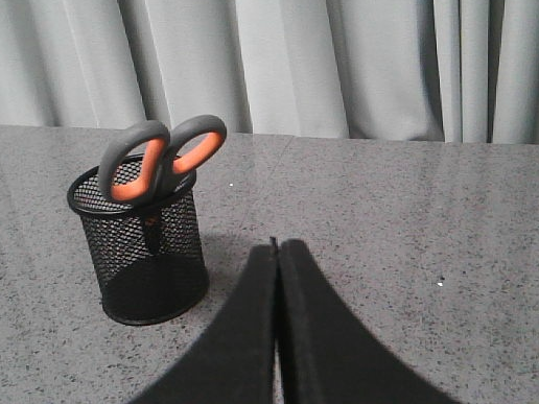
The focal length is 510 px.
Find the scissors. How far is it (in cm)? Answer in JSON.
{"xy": [165, 169], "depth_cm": 30.9}
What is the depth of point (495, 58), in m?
0.592
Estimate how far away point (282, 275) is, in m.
0.095
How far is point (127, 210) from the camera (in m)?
0.321
